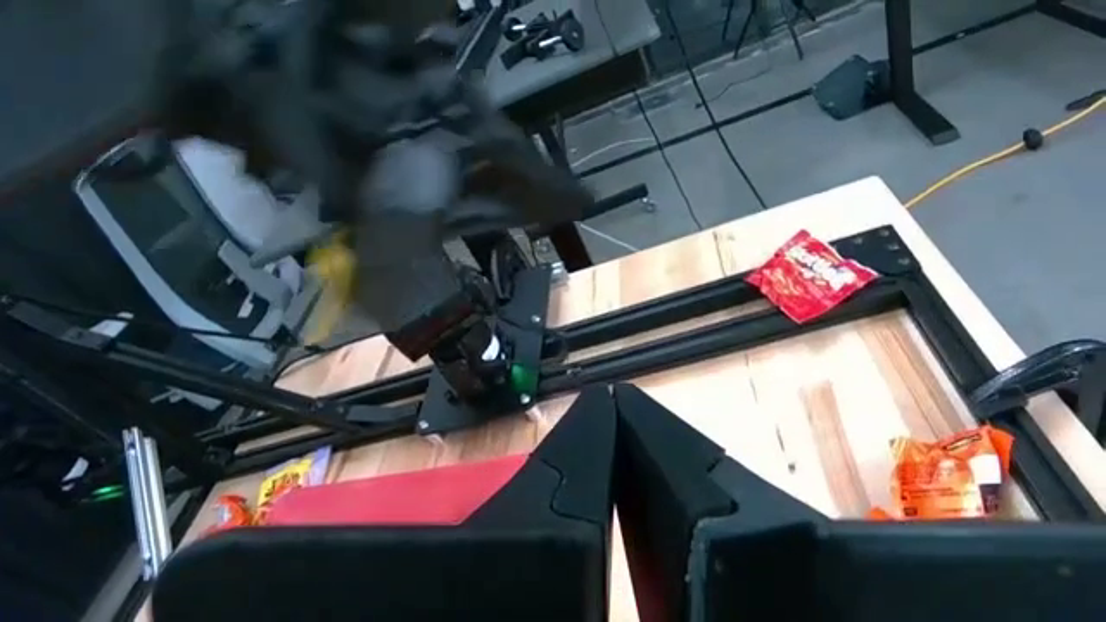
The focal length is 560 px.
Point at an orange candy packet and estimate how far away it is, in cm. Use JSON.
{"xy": [951, 472], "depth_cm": 29.9}
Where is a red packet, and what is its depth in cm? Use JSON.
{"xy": [807, 277], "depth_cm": 44.9}
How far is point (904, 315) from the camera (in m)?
0.419
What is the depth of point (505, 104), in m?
0.798
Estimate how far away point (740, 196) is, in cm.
215.5
